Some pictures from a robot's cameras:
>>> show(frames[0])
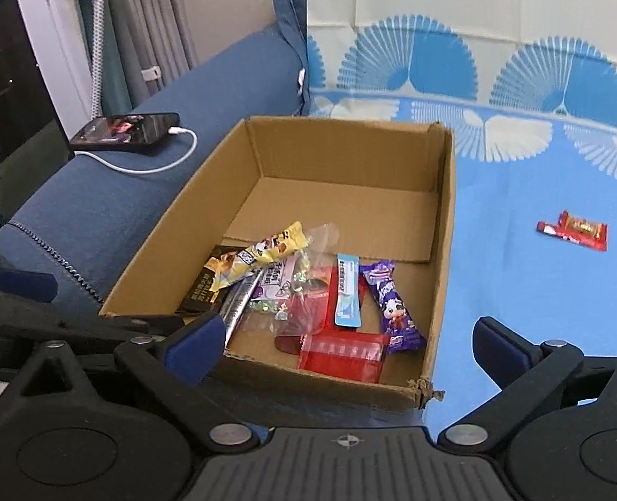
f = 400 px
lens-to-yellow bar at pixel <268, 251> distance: 41.0 centimeters.
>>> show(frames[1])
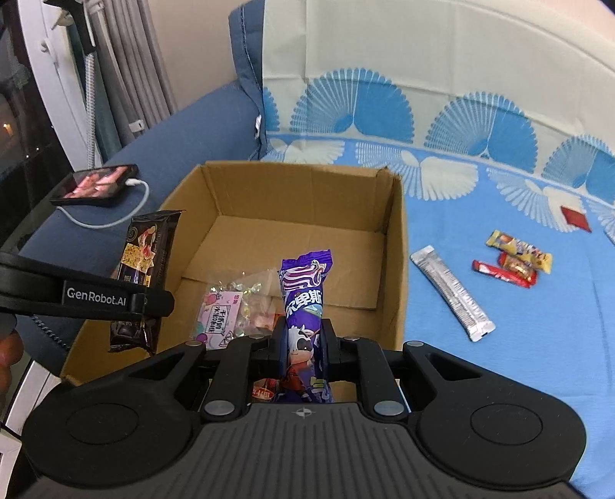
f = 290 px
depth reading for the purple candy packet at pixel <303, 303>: 14.1 centimeters.
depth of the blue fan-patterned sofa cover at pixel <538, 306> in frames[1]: 31.5 centimeters.
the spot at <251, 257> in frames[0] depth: 41.3 centimeters.
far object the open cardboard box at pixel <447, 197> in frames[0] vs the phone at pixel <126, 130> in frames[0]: The phone.
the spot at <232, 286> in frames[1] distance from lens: 34.6 centimeters.
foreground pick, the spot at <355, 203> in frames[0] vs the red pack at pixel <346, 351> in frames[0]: The red pack at pixel <346, 351> in frames[0].
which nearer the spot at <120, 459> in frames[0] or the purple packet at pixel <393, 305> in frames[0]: The spot at <120, 459> in frames[0].
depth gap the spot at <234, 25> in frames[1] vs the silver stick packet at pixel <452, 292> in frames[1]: 13.5 centimeters.
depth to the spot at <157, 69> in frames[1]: 75.3 centimeters.
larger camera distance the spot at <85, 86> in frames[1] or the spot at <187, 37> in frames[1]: The spot at <187, 37> in frames[1].
